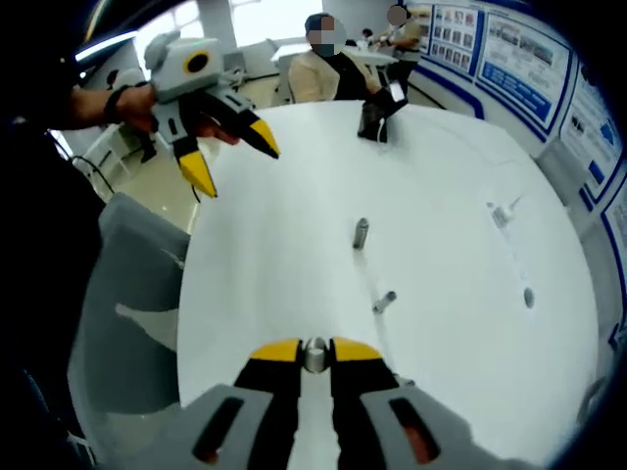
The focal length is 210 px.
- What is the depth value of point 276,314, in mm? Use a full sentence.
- In this image, the depth of point 276,314 is roughly 242mm.
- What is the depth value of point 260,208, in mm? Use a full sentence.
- In this image, the depth of point 260,208 is roughly 329mm.
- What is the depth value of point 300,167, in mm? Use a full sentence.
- In this image, the depth of point 300,167 is roughly 376mm.
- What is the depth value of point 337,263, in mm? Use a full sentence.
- In this image, the depth of point 337,263 is roughly 274mm.
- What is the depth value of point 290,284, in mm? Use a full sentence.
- In this image, the depth of point 290,284 is roughly 262mm.
